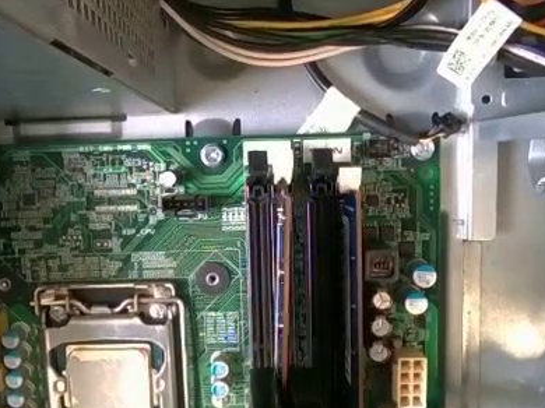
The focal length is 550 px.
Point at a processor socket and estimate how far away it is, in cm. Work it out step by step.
Pixel: (109, 397)
Endpoints: (68, 389), (152, 387)
Size in pixels = √((152 - 68)² + (389 - 387)²) = 84 px
Real size ≈ 3.0 cm
Distance from the camera = focal length × real size / size in pixels = 550 × 3.0 / 84 = 19.6 cm
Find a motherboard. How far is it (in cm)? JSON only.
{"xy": [7, 306], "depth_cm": 19.8}
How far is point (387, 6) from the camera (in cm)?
19.2
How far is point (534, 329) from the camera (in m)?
0.213
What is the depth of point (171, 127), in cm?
19.8
